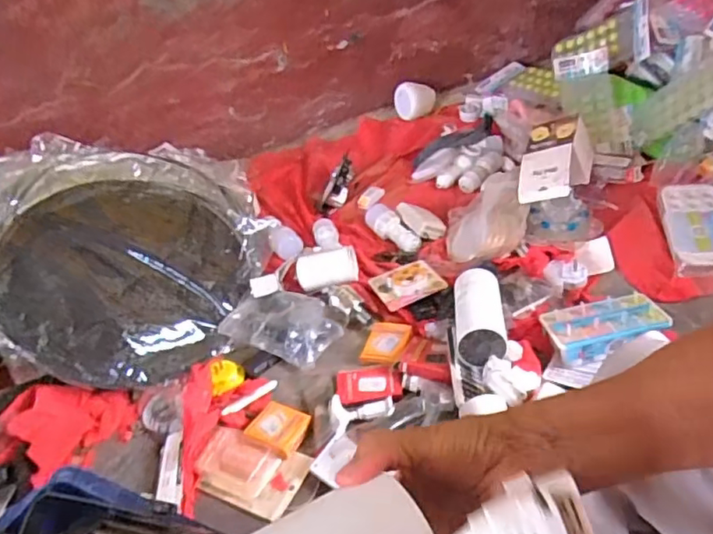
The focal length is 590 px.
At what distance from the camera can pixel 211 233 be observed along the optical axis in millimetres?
1217

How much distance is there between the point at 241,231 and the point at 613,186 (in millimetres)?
802

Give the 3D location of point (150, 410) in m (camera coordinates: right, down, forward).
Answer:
(-0.340, 0.243, 1.021)

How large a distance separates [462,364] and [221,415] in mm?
402

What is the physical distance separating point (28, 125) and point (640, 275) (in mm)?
1359

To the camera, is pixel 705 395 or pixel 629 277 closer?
pixel 705 395

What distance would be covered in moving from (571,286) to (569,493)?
86.6 centimetres

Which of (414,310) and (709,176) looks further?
(709,176)

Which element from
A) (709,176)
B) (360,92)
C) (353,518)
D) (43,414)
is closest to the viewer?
(353,518)

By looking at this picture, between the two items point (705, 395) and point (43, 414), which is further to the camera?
point (43, 414)

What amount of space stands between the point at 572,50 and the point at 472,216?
30.13 inches

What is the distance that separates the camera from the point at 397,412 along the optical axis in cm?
90.9

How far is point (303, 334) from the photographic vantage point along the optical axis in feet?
3.46

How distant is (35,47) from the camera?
1.30 m

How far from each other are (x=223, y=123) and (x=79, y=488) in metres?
1.06

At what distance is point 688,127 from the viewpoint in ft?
4.08

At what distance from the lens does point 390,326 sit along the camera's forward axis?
1057 millimetres

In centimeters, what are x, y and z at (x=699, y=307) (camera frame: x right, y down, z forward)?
(61.1, 7.4, 99.4)

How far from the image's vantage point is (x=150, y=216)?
3.936ft

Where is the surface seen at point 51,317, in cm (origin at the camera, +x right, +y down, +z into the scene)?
(-49.5, 8.6, 102.2)

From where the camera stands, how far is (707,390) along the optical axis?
1.026 ft

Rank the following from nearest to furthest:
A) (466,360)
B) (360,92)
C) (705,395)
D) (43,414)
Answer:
(705,395), (466,360), (43,414), (360,92)

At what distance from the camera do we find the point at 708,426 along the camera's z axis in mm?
314
